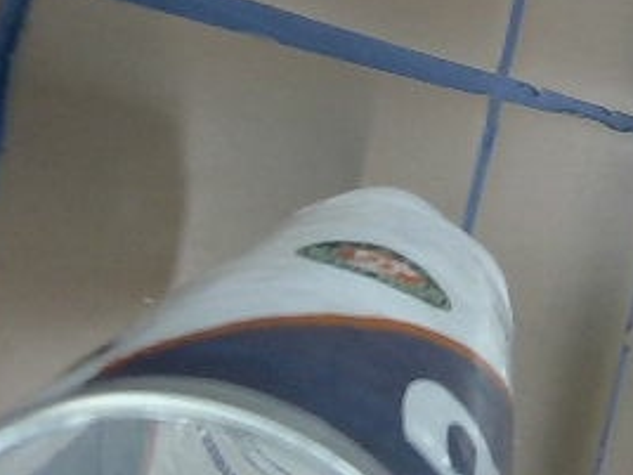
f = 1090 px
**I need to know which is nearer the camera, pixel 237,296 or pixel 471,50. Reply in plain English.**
Of the two, pixel 237,296 and pixel 471,50, the one nearest the camera is pixel 237,296.

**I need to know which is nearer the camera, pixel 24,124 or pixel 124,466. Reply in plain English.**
Of the two, pixel 24,124 and pixel 124,466, the one nearest the camera is pixel 124,466.

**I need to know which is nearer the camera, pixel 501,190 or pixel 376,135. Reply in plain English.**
Of the two, pixel 501,190 and pixel 376,135, the one nearest the camera is pixel 376,135.

